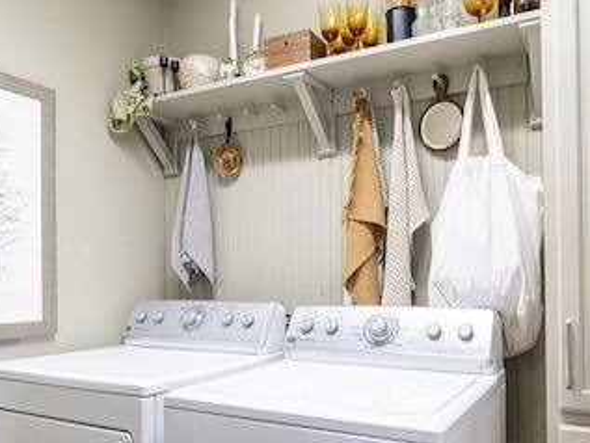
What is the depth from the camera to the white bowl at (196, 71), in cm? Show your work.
Opposite edges: (176, 72), (221, 72)
True span across the view: about 18.7 cm
Span in the image = 221 - 176 = 45 px
Focal length: about 510 px
Distance from the camera = focal length * true span / span in the image = 510 * 18.7 / 45 = 211.9 cm
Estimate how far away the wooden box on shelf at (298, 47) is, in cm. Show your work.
Opposite edges: (263, 56), (325, 42)
True span across the view: about 23.4 cm
Span in the image = sqrt((325 - 263)^2 + (56 - 42)^2) = 64 px
Distance from the camera = focal length * true span / span in the image = 510 * 23.4 / 64 = 186.5 cm
